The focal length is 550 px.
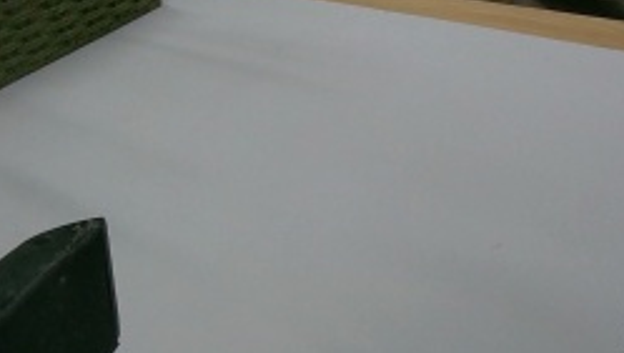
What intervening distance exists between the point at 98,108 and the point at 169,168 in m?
0.109

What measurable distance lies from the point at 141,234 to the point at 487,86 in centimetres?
24.5

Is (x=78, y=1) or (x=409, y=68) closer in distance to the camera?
(x=409, y=68)

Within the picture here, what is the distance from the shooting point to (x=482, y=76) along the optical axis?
385 millimetres

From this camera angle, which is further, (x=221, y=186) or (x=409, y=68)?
(x=409, y=68)

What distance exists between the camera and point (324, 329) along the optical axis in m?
0.237

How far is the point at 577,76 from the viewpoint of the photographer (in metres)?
0.370

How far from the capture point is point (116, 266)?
28.2cm

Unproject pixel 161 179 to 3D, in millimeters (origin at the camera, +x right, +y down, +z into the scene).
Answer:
(-92, 2, 336)

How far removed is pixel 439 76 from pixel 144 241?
0.763 feet

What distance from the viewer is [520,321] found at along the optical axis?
227mm

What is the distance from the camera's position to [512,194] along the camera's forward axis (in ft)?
0.947

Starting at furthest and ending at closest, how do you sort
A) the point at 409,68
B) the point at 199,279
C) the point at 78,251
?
the point at 409,68, the point at 199,279, the point at 78,251

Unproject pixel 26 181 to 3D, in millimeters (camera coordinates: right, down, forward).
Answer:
(-183, 3, 351)

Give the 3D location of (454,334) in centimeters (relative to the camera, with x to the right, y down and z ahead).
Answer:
(6.0, 6.7, 22.6)

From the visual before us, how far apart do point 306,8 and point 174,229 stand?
0.290 metres

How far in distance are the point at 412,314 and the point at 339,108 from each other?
175mm

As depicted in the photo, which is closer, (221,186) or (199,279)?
(199,279)

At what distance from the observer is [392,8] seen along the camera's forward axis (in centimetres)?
50.4

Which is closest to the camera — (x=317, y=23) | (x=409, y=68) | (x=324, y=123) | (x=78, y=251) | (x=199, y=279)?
(x=78, y=251)

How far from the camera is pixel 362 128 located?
13.86 inches

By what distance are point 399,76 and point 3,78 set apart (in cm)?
32.2

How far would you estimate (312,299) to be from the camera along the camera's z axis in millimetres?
251
